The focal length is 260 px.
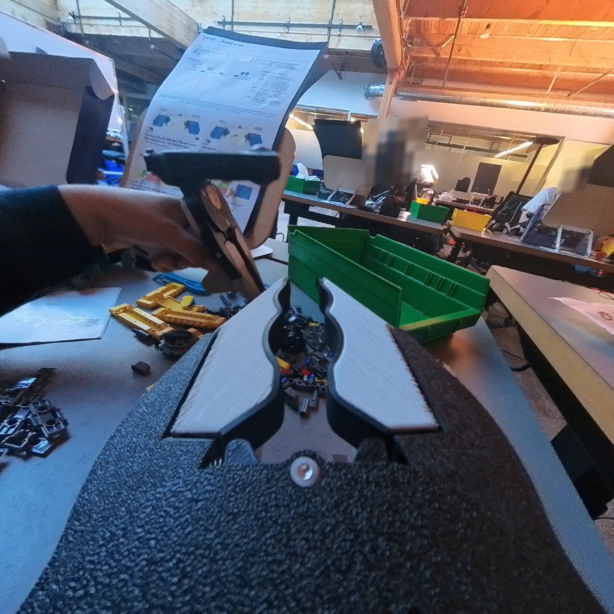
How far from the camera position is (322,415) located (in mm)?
243

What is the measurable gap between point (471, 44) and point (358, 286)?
264.50 inches

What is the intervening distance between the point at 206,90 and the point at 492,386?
0.713 m

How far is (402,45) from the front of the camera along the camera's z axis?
4540mm

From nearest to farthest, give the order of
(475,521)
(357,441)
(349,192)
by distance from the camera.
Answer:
(475,521) < (357,441) < (349,192)

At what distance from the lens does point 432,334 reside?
13.99 inches

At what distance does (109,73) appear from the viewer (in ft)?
8.054

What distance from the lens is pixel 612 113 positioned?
453.3 centimetres

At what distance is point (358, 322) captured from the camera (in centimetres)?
10.1

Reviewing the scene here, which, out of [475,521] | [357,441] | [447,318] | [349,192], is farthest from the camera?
[349,192]

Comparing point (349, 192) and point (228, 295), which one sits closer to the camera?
point (228, 295)

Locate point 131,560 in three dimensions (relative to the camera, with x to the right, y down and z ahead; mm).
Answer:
(-28, 40, 41)

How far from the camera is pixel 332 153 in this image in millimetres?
1663

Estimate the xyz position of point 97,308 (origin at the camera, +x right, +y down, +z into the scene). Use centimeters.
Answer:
(-26.5, 0.2, 32.6)

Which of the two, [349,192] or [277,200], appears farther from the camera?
[349,192]

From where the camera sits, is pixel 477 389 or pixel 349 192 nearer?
pixel 477 389

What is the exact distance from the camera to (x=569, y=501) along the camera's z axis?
0.689 feet

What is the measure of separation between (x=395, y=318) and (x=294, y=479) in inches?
10.71

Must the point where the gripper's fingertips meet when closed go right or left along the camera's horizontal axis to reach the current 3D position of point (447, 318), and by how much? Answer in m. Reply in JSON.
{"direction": "right", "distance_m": 0.197}

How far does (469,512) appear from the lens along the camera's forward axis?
0.152 feet

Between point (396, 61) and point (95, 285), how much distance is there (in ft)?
21.423

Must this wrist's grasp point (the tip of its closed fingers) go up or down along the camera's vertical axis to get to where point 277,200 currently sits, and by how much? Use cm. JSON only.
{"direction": "up", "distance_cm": 18.0}

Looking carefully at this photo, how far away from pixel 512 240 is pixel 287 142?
1.748 meters

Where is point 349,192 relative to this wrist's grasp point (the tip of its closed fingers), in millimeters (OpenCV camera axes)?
(294, -784, 1646)

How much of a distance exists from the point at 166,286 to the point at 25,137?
553 mm

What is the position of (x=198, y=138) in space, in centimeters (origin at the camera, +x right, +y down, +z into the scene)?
(-20.9, -32.4, 49.5)

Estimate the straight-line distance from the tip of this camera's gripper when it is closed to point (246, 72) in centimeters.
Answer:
60.2
